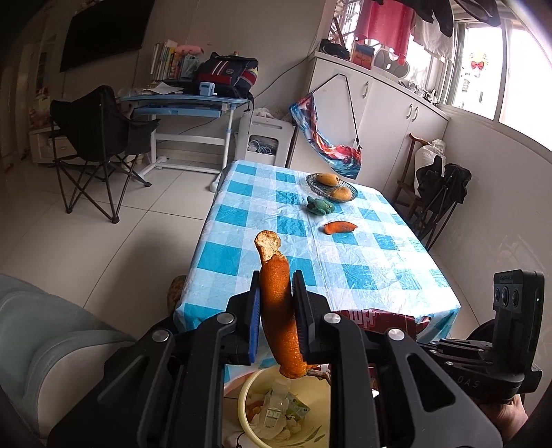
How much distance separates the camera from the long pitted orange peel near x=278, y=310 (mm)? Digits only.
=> 104
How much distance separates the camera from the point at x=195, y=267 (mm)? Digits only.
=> 264
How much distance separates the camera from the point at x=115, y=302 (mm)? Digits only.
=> 562
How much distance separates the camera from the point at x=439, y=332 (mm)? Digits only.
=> 293
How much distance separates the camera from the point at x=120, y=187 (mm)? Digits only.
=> 1094
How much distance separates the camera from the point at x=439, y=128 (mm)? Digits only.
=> 1188
